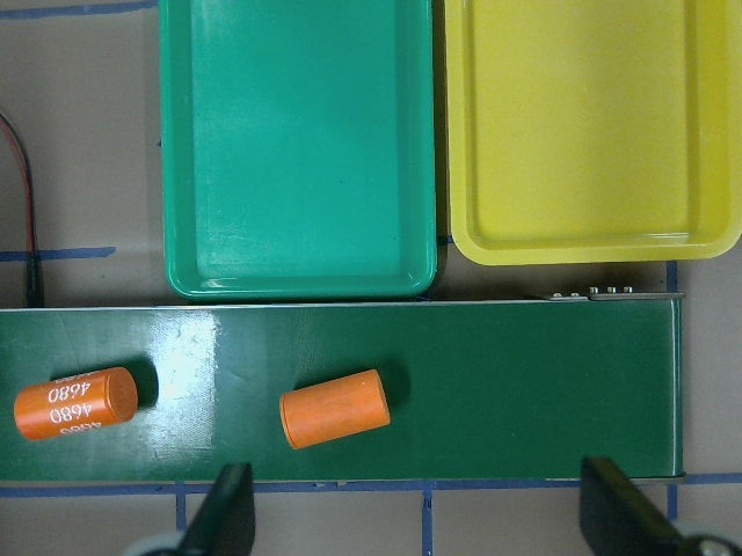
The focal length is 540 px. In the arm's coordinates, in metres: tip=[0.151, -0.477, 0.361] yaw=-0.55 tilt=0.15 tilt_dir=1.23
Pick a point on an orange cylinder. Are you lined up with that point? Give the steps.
Orange cylinder: pixel (91, 400)
Where the gripper would land: (400, 358)
Gap right in the picture ≈ -0.250 m
Gap up in the picture ≈ -0.027 m
Picture right, in the arm's axes = (cos(yaw), sin(yaw)) = (cos(-0.55), sin(-0.55)) = (0.853, -0.523)
Picture up, in the arm's axes = (-sin(yaw), cos(yaw)) = (0.523, 0.853)
Move = gap right × picture right + gap up × picture up = -0.250 × (0.853, -0.523) + (-0.027) × (0.523, 0.853) = (-0.227, 0.108) m
New position = tip + move = (0.151, -0.477) + (-0.227, 0.108) = (-0.076, -0.369) m
Distance to move = √((-0.227)² + 0.108²) = 0.251 m
Lined up (within 0.02 m)? 0.251 ≥ 0.02, so no
